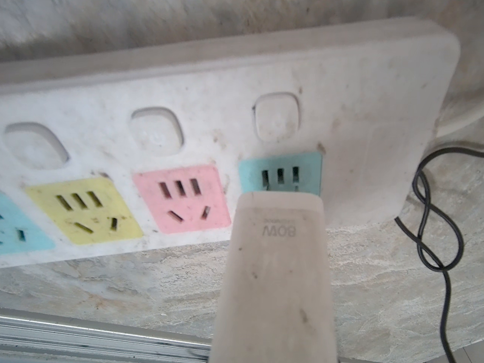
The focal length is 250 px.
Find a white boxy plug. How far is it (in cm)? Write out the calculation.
Position in the image: (278, 284)
Edges: (218, 301), (333, 306)
Size in pixels = sqrt((333 - 218)^2 + (306 - 301)^2) = 115 px
Actual size: about 3.4 cm
Distance from the camera = focal length * actual size / size in pixels = 250 * 3.4 / 115 = 7.4 cm
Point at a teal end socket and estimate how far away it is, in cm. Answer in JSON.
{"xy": [280, 173], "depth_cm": 10.9}
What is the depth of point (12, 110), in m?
0.08
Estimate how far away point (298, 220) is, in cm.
8.9
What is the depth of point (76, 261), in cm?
18.0
